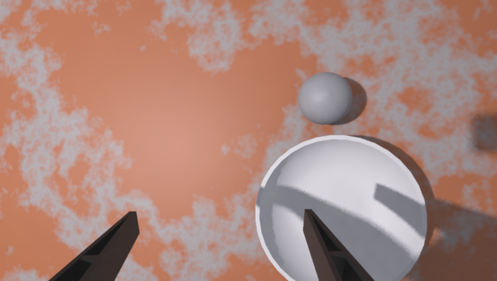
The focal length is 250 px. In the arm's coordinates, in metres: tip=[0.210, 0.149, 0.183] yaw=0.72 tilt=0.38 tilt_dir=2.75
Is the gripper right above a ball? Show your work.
Ball: at (325, 98)
Where the gripper would land: (252, 184)
Gap right in the picture: about 0.057 m
Gap up in the picture: about 0.067 m
Picture right, in the arm's axes = (cos(yaw), sin(yaw)) = (cos(0.72), sin(0.72)) = (0.752, 0.659)
Picture up, in the arm's axes = (-sin(yaw), cos(yaw)) = (-0.659, 0.752)
Move = gap right * picture right + gap up * picture up = 0.057 * (0.752, 0.659) + 0.067 * (-0.659, 0.752) = (-0.001, 0.088) m
New position = tip + move = (0.210, 0.149) + (-0.001, 0.088) = (0.209, 0.237) m
Distance to move = sqrt((-0.001)^2 + 0.088^2) = 0.088 m
Lined up (within 0.02 m)? 0.088 >= 0.02, so no
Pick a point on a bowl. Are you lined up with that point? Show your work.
Bowl: at (346, 203)
Where the gripper would land: (252, 184)
Gap right in the picture: about 0.078 m
Gap up in the picture: about -0.013 m
Picture right, in the arm's axes = (cos(yaw), sin(yaw)) = (cos(0.72), sin(0.72)) = (0.752, 0.659)
Picture up, in the arm's axes = (-sin(yaw), cos(yaw)) = (-0.659, 0.752)
Move = gap right * picture right + gap up * picture up = 0.078 * (0.752, 0.659) + (-0.013) * (-0.659, 0.752) = (0.067, 0.042) m
New position = tip + move = (0.210, 0.149) + (0.067, 0.042) = (0.277, 0.191) m
Distance to move = sqrt(0.067^2 + 0.042^2) = 0.079 m
Lined up (within 0.02 m)? 0.079 >= 0.02, so no
